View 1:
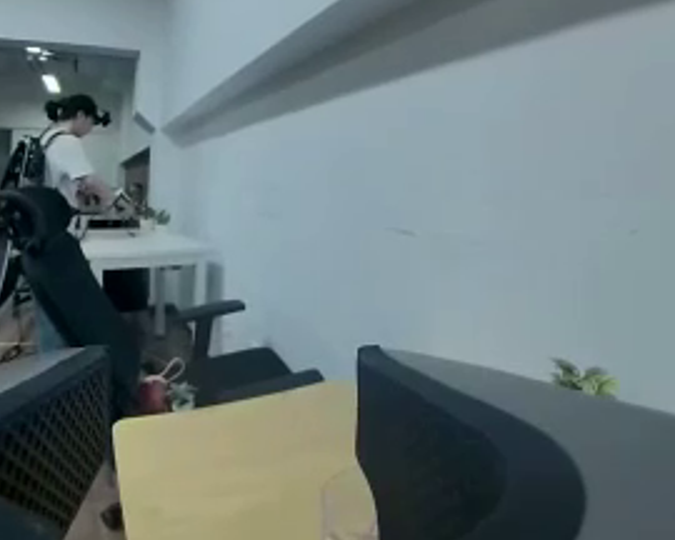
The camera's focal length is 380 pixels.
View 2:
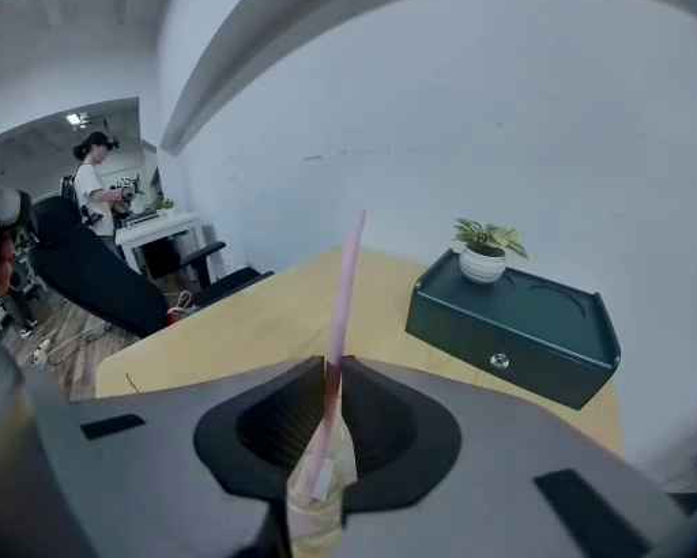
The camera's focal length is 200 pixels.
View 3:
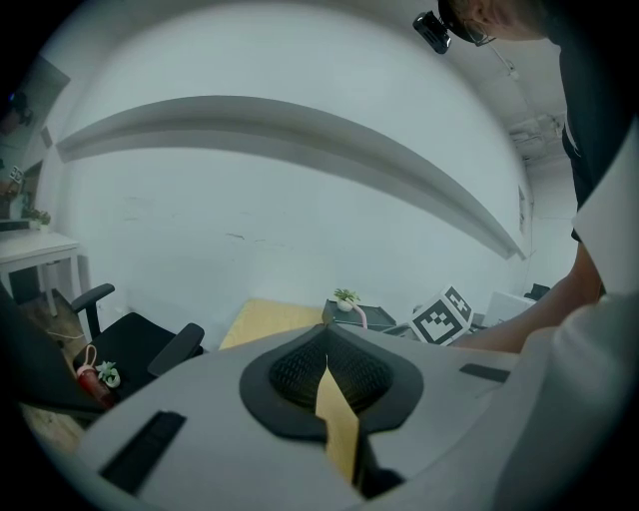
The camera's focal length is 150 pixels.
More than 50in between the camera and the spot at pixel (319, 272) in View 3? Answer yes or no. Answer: No.
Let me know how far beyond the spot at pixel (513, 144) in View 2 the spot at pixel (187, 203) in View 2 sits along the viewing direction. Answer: Approx. 58.2in.
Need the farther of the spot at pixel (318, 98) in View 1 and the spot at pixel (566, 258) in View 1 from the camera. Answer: The spot at pixel (318, 98) in View 1.
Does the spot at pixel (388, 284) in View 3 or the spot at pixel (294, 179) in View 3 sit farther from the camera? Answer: The spot at pixel (388, 284) in View 3.
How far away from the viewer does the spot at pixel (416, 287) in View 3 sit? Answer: Approx. 31.6in.
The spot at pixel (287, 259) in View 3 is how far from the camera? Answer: Approx. 24.4in.
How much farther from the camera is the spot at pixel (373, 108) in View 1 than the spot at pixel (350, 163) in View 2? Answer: 16.6in.
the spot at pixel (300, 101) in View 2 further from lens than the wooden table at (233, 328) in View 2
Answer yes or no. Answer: Yes.
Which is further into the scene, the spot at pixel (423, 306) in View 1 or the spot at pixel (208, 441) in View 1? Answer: The spot at pixel (423, 306) in View 1.
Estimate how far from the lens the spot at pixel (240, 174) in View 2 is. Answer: Approx. 31.9in.
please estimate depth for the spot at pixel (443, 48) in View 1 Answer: Approx. 27.1in.
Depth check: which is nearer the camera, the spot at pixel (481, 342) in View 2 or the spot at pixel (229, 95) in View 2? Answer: The spot at pixel (481, 342) in View 2.
